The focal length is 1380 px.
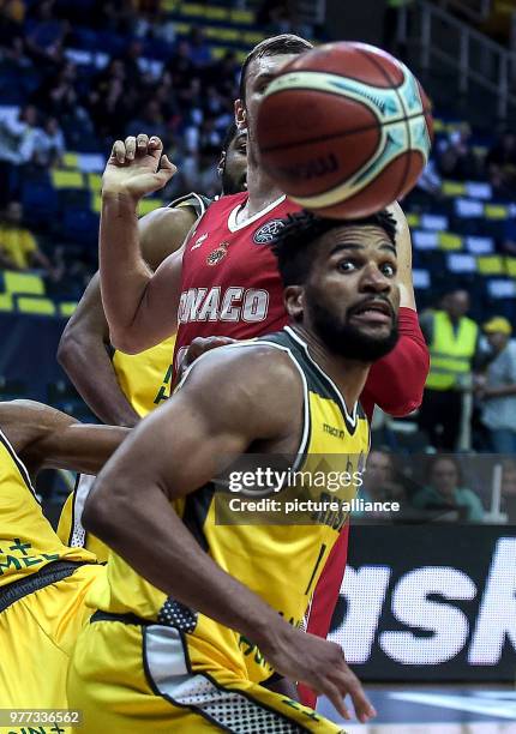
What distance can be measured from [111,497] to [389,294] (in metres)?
0.73

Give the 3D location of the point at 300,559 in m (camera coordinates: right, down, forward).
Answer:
(0.08, 0.38, 2.75)

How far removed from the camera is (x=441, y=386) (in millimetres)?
9516

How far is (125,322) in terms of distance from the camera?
12.6 feet

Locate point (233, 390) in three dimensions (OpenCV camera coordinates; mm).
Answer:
(-45, 43, 2531)

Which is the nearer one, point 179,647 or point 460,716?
point 179,647

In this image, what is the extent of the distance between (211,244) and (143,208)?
852cm

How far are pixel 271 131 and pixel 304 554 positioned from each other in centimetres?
88

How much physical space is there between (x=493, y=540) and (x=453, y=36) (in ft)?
51.6

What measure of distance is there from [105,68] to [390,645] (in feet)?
29.5

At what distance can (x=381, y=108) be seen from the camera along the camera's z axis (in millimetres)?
2861

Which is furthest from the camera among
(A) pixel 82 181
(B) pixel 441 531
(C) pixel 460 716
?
(A) pixel 82 181

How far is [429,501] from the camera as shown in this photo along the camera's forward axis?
7012 mm

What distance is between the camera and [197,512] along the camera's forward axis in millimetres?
2635

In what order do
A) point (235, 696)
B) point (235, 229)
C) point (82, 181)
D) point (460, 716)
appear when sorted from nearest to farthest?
point (235, 696), point (235, 229), point (460, 716), point (82, 181)

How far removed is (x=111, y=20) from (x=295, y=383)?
46.2 feet

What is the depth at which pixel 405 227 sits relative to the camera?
3369 mm

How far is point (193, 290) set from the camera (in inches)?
137

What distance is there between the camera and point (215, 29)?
17.6 meters

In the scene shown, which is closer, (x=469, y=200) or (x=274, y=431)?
(x=274, y=431)

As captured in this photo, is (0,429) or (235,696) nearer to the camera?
(235,696)

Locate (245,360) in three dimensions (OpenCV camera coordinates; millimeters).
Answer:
(-24, -12, 2605)

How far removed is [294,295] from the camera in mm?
2896
